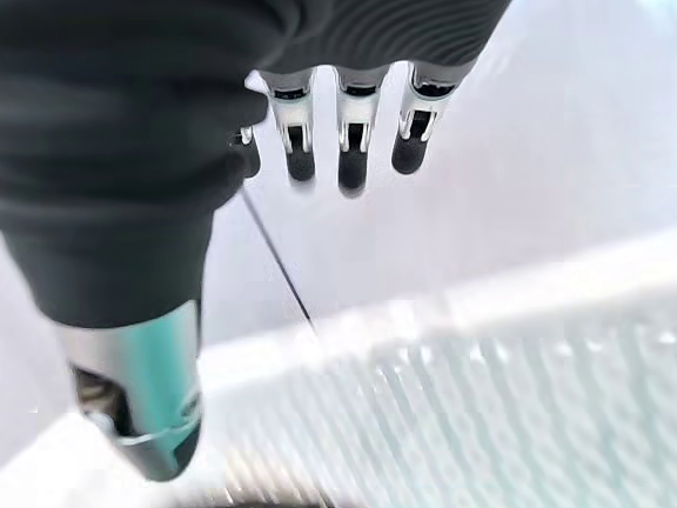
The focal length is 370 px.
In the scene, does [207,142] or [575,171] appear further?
[575,171]

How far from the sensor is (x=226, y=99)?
0.205 ft

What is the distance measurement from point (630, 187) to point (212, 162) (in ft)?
1.469

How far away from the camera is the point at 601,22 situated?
355mm

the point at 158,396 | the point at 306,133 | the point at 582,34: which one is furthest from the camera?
the point at 582,34

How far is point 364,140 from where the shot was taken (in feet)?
0.561

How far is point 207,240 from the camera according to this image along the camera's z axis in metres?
0.072

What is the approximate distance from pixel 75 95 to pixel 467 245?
17.98 inches

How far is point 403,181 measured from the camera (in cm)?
47.0

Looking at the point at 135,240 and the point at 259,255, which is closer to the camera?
the point at 135,240

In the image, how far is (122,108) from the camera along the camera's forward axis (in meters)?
0.051

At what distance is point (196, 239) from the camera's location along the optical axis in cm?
6.8

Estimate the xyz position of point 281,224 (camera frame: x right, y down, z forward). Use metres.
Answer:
(-0.088, -0.046, 0.565)

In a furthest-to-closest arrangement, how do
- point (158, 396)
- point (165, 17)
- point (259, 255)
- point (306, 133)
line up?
point (259, 255)
point (306, 133)
point (158, 396)
point (165, 17)

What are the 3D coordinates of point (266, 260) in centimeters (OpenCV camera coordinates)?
(-11.7, 1.0, 59.3)

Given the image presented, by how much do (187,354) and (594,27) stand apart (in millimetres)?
451

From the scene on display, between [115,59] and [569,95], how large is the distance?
17.28 inches

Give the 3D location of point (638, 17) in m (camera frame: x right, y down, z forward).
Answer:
(0.266, -0.210, 0.343)

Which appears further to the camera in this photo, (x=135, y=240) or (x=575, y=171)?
(x=575, y=171)

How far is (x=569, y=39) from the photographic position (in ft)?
1.206

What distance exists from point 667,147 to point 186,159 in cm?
45.7

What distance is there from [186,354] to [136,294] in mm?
20

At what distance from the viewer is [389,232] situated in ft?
1.638
